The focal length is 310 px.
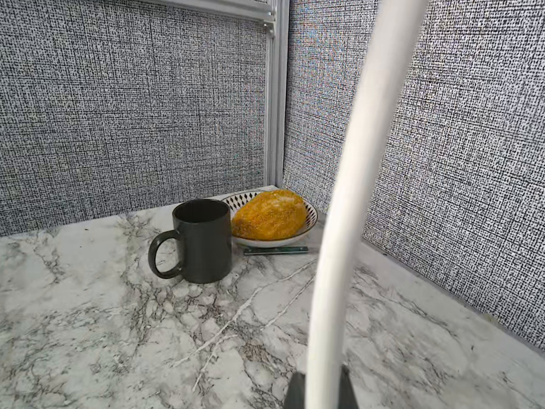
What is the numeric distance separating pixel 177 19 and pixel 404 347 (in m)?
0.706

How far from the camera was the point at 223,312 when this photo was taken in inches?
16.88

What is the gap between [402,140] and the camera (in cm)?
54.5

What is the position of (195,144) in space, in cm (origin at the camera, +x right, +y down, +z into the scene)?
(-17.6, -13.3, 77.7)

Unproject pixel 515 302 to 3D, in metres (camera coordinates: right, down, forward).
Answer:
(0.367, 0.138, 0.401)

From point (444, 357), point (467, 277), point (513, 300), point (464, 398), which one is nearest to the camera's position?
point (464, 398)

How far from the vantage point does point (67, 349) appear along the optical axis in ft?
1.251

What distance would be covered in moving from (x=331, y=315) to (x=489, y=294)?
51.1 centimetres

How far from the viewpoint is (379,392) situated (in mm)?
312

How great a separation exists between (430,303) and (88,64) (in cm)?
71.7

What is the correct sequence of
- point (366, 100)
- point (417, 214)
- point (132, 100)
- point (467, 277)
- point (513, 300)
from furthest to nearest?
point (132, 100)
point (417, 214)
point (467, 277)
point (513, 300)
point (366, 100)

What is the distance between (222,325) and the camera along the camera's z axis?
406 mm

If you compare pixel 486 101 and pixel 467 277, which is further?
pixel 467 277

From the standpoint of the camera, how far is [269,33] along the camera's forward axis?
30.25 inches

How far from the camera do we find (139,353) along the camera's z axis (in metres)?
0.372

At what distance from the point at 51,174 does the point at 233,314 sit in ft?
1.539

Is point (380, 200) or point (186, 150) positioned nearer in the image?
point (380, 200)

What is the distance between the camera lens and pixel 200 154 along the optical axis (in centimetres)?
79.1

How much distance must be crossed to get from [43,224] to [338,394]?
76.0 centimetres

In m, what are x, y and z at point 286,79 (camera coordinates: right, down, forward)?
(0.042, -0.302, 0.810)

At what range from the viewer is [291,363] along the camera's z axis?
0.350 meters

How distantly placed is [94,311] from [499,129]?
0.605 meters

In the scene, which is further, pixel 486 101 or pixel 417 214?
pixel 417 214
